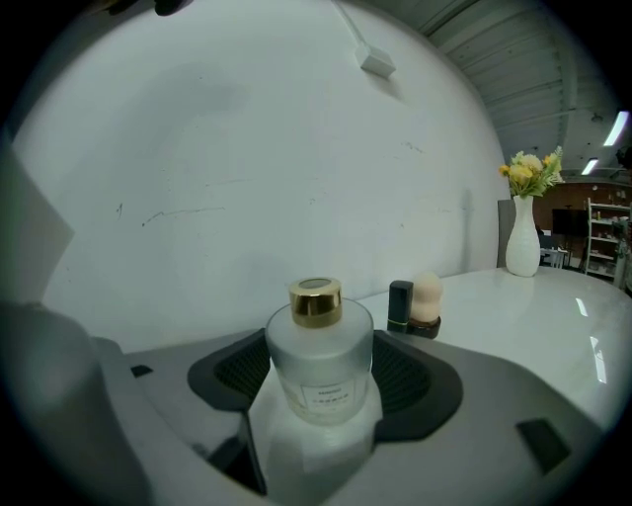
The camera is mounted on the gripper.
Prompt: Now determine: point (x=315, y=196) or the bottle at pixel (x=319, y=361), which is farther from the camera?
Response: Point (x=315, y=196) is farther.

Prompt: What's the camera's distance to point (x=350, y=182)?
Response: Maybe 236 mm.

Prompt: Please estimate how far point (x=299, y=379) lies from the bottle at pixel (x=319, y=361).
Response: It comes to 19 mm.

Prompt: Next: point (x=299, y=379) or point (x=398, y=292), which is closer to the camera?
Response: Point (x=299, y=379), I think.

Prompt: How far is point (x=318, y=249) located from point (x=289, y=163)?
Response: I get 140 mm.

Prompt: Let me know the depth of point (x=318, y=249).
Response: The camera is 233 mm from point (x=318, y=249).

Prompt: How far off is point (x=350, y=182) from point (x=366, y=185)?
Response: They're about 35 mm apart.

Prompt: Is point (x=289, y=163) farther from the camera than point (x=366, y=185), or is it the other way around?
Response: Point (x=366, y=185), by depth.

